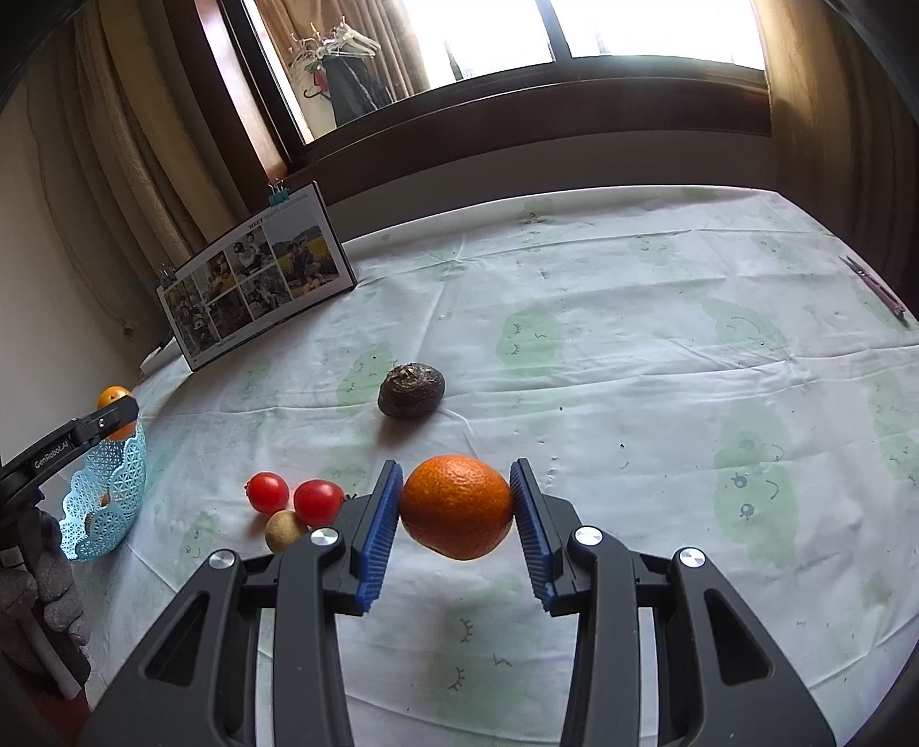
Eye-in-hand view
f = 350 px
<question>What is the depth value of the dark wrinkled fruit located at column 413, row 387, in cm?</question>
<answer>around 20.4 centimeters</answer>
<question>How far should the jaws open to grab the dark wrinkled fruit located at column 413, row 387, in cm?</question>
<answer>around 3.7 centimeters</answer>
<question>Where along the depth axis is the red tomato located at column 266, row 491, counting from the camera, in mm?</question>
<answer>around 182 millimeters</answer>
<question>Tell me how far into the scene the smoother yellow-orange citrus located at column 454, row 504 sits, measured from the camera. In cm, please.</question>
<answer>around 10.1 centimeters</answer>
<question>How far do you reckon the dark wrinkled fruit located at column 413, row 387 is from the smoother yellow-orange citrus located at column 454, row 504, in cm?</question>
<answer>around 11.1 centimeters</answer>
